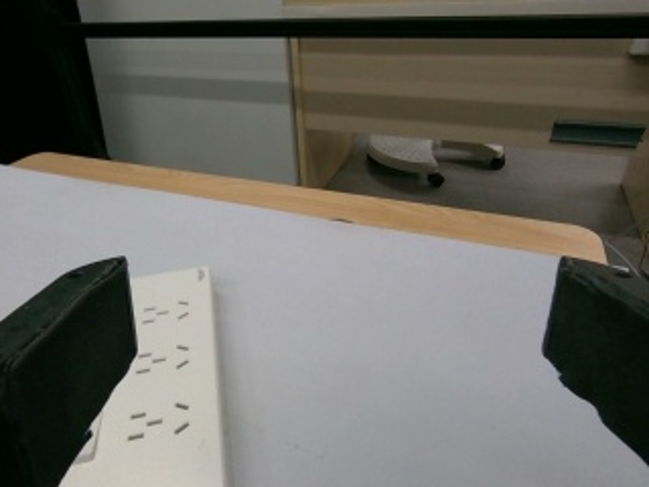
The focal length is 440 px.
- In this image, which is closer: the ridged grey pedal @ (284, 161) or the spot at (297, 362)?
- There isn't a ridged grey pedal in this view.
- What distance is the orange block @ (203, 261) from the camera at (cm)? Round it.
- No orange block in view, so I can't say.
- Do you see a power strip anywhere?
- Yep
